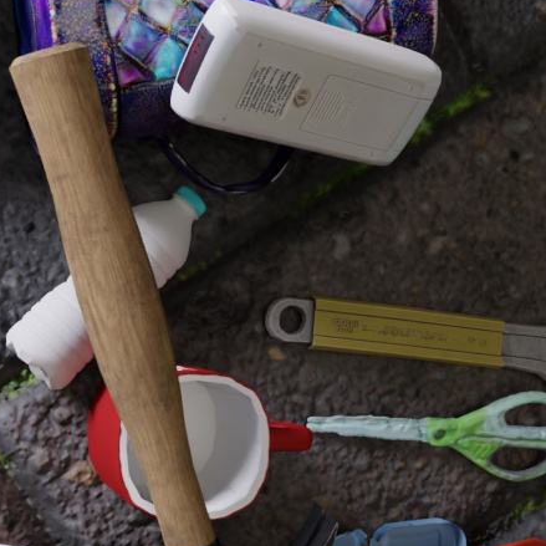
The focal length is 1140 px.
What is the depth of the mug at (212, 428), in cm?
64.1
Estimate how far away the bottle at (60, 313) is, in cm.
64.6
